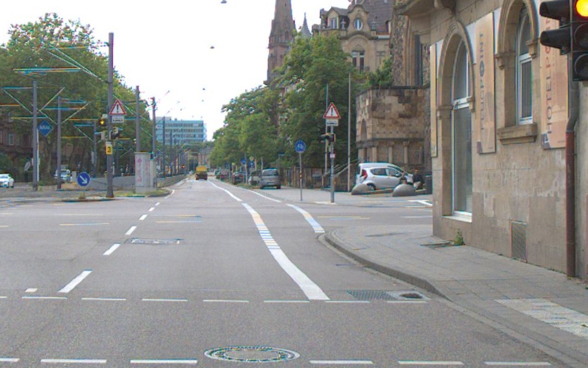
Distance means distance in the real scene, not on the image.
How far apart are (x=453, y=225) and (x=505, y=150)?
365 centimetres

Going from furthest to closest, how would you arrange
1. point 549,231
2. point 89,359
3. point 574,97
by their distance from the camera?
point 549,231
point 574,97
point 89,359

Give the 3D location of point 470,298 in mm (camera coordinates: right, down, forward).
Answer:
(2068, 1277, 12538)

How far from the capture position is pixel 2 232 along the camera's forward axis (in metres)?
23.9

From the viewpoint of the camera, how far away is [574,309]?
37.6ft

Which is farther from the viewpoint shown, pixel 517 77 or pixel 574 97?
pixel 517 77

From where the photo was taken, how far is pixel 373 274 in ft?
52.1

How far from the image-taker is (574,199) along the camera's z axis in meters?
13.8

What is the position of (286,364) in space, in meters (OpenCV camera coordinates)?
(-0.06, 1.31, 8.01)

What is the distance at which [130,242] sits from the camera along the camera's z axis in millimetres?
22129

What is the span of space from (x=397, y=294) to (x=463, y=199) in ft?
28.4

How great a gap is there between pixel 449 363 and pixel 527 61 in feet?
30.5

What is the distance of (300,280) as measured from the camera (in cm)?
1463

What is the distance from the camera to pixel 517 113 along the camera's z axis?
16982mm

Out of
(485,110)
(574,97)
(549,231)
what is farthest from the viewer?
(485,110)

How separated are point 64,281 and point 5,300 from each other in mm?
2329

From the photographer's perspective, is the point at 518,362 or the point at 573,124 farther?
the point at 573,124

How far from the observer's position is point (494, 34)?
17.5 metres

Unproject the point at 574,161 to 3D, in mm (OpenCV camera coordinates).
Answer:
(3604, -277, 13809)

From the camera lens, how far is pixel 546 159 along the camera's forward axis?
15.1 metres

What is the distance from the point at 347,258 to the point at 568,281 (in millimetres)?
6578

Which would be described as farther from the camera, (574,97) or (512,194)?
(512,194)

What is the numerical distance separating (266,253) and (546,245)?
255 inches
